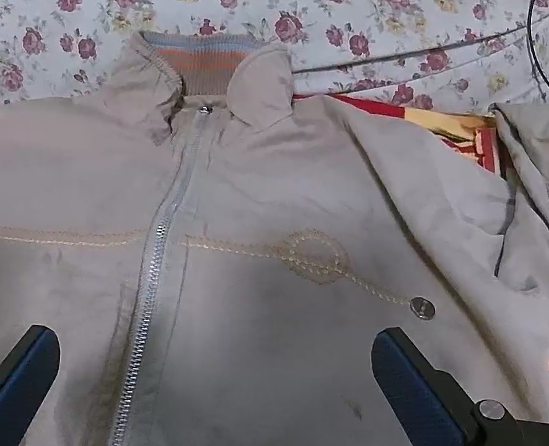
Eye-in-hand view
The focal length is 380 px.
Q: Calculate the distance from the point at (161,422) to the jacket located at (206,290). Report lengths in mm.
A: 71 mm
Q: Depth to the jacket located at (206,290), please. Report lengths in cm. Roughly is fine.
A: 19 cm
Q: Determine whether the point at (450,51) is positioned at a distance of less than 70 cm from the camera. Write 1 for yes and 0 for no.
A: 1
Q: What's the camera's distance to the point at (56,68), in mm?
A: 313 mm
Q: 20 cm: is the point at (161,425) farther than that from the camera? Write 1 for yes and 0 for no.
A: 0
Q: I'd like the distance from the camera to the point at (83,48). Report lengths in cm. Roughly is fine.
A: 31 cm
